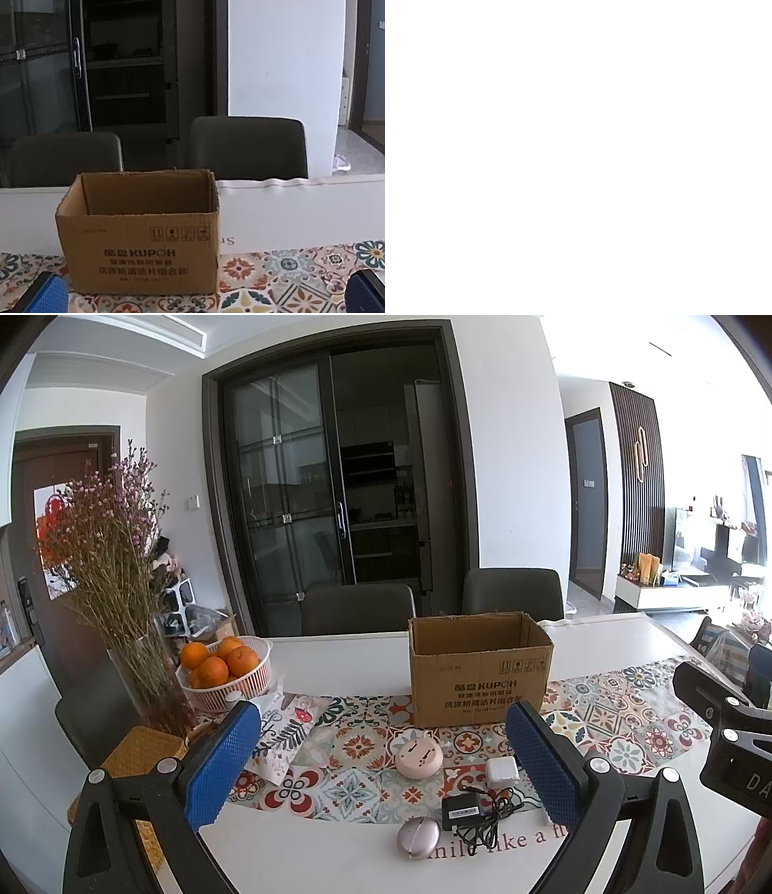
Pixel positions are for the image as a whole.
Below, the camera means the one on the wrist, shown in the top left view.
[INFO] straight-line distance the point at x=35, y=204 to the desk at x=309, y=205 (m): 0.671
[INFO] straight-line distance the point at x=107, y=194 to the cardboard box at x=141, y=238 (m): 0.164
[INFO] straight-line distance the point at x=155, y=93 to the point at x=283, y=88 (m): 2.146
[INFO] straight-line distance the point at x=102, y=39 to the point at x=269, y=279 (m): 3.631
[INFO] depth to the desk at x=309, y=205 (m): 0.743
